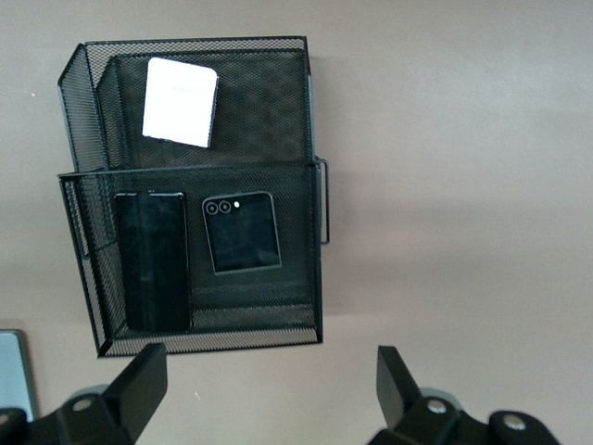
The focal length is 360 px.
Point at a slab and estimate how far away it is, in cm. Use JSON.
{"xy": [151, 262], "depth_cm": 44.0}
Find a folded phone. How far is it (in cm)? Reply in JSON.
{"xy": [241, 233], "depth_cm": 49.8}
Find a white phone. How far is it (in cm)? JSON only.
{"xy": [182, 88], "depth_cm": 43.6}
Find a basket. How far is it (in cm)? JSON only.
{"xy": [185, 42], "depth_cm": 40.6}
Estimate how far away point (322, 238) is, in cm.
44.2
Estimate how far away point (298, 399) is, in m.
0.58
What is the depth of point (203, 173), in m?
0.48
